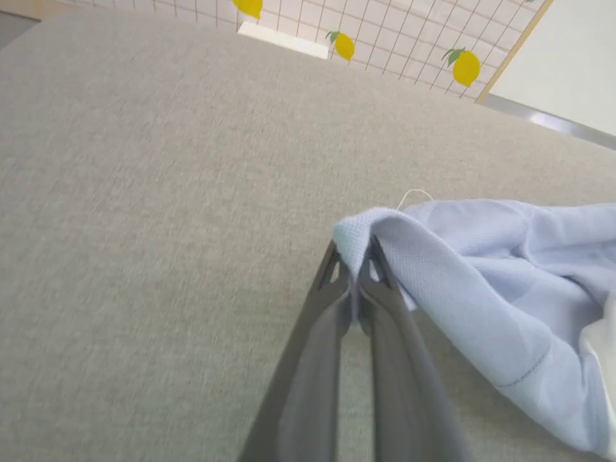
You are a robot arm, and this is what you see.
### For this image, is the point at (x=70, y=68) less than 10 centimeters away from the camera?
No

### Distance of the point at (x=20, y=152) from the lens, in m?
Around 0.209 meters.

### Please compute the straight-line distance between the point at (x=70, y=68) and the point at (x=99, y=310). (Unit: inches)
Looks like 8.7 inches.

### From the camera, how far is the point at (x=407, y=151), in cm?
Roughly 27.6 centimeters from the viewpoint.

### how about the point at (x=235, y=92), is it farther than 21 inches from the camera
No

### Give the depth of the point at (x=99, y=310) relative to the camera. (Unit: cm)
Depth: 16.6 centimeters.

